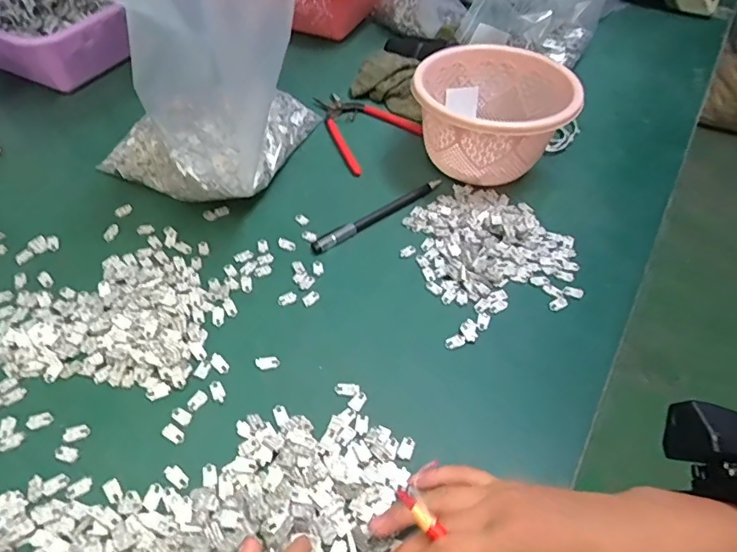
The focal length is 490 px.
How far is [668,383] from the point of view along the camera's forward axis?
123.4 centimetres

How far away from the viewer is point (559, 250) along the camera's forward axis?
1.472 ft

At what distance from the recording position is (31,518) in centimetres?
27.5

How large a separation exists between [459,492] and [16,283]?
1.250 feet

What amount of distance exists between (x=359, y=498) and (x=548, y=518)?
0.107 m

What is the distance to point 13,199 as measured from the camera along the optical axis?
461mm

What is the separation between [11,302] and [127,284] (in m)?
0.092

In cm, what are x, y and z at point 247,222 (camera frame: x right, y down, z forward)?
(-11.4, -5.1, 45.9)

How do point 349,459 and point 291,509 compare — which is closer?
point 291,509

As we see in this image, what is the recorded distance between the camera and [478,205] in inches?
18.79

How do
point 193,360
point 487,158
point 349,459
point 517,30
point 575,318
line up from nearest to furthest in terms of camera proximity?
point 349,459 → point 193,360 → point 575,318 → point 487,158 → point 517,30

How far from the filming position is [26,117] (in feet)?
1.818

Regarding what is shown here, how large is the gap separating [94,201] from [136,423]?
0.809 ft

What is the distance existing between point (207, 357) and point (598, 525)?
0.853 feet

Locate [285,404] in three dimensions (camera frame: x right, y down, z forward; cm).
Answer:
(-5.8, 8.8, 33.6)

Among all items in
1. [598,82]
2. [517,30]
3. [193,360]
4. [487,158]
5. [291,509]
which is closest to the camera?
[291,509]

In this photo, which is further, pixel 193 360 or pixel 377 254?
pixel 377 254

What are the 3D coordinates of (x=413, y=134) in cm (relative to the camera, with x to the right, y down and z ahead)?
(5.0, -16.0, 56.4)

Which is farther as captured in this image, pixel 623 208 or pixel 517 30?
pixel 517 30

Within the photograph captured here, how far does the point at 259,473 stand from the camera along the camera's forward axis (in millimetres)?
302

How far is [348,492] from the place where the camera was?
0.297m

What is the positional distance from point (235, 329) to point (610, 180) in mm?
407

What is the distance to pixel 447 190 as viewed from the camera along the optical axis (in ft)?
1.617
